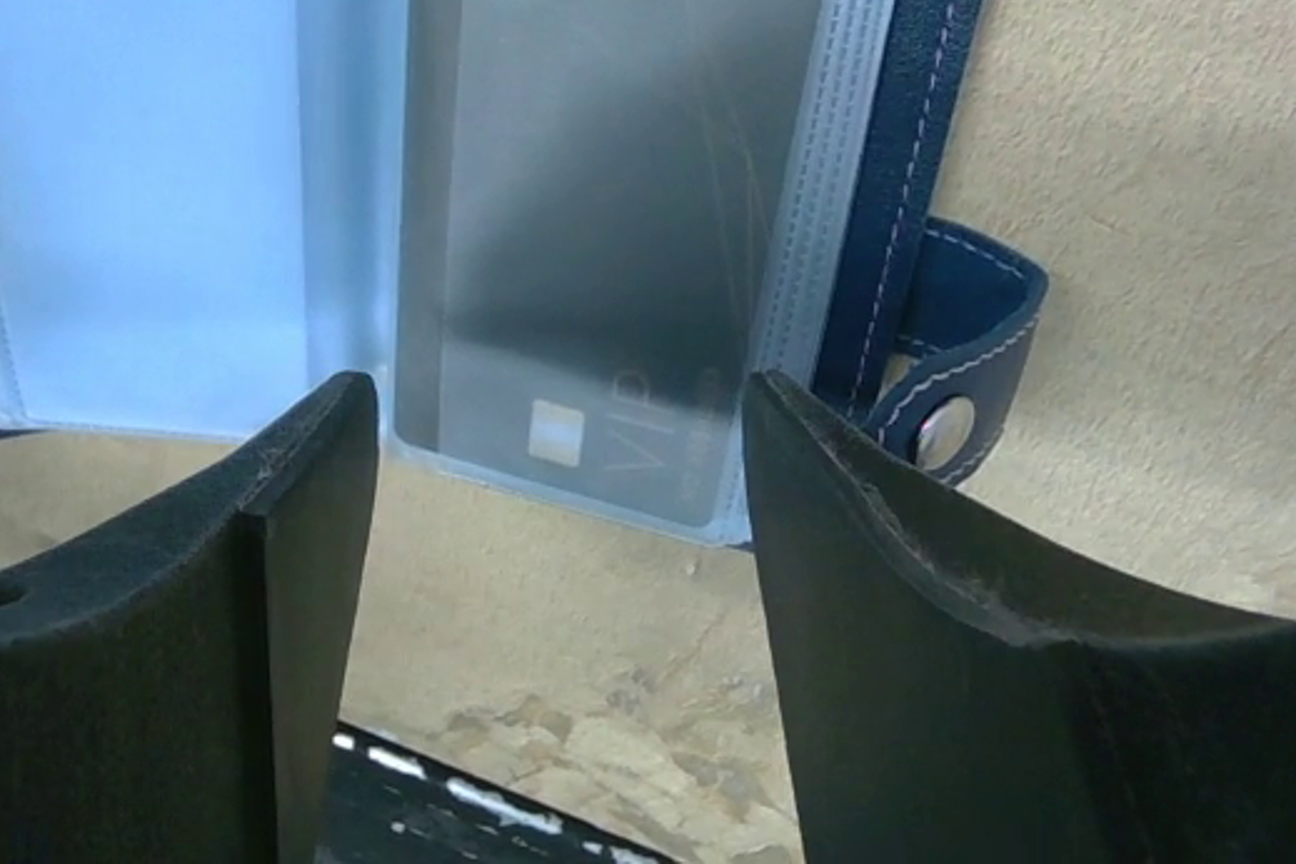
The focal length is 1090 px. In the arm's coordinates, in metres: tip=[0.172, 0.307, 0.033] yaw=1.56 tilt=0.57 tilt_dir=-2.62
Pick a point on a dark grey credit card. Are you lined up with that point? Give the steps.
Dark grey credit card: pixel (613, 58)
Going straight down, the gripper lands at: (588, 349)
Error right in the picture ≈ 0.004 m
Error up in the picture ≈ 0.043 m
Picture right, in the arm's axes = (cos(yaw), sin(yaw)) = (cos(1.56), sin(1.56)) = (0.011, 1.000)
Picture up, in the arm's axes = (-sin(yaw), cos(yaw)) = (-1.000, 0.011)
Move = error right × picture right + error up × picture up = 0.004 × (0.011, 1.000) + 0.043 × (-1.000, 0.011) = (-0.043, 0.004) m
Target = tip + move = (0.172, 0.307) + (-0.043, 0.004) = (0.129, 0.311) m
Length of the move = √((-0.043)² + 0.004²) = 0.043 m
Lined up (within 0.02 m)? 0.043 ≥ 0.02, so no
